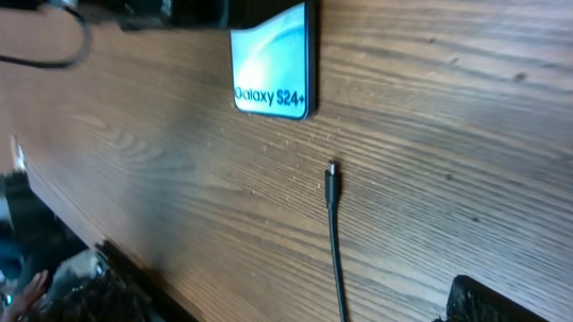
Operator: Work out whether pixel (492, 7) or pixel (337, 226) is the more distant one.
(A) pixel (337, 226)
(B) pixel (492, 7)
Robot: (A) pixel (337, 226)
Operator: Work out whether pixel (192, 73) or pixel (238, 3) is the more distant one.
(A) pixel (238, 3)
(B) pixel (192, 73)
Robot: (B) pixel (192, 73)
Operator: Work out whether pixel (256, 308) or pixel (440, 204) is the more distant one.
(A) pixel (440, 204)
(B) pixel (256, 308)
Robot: (B) pixel (256, 308)
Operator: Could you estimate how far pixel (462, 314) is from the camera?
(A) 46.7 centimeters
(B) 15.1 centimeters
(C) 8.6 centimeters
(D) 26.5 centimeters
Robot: (C) 8.6 centimeters
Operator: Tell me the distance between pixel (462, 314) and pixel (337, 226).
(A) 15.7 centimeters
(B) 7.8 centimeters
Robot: (A) 15.7 centimeters
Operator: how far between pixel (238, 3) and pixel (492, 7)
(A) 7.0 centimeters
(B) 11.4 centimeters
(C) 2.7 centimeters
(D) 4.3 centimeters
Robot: (B) 11.4 centimeters
